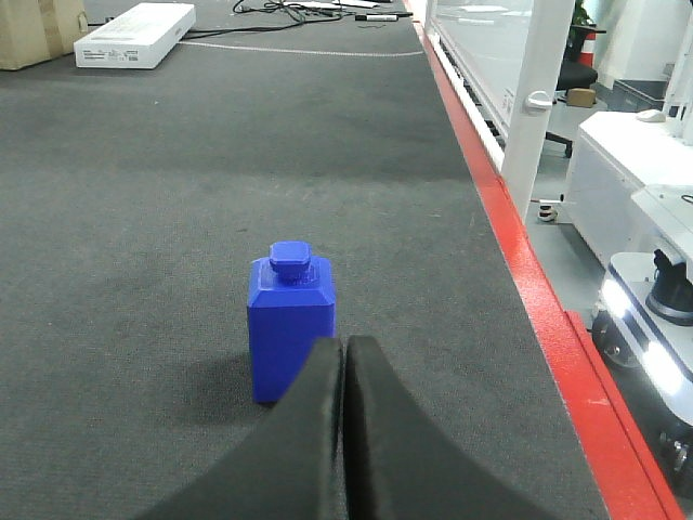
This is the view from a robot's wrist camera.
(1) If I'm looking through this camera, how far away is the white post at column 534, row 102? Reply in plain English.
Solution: It's about 56.4 cm away.
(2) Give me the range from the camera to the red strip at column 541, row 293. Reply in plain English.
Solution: 41.2 cm, roughly.
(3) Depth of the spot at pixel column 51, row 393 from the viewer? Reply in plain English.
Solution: I'd say 31.0 cm.
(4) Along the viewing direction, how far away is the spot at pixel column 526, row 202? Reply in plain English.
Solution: I'd estimate 62.8 cm.
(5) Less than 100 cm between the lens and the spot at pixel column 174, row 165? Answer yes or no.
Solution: yes
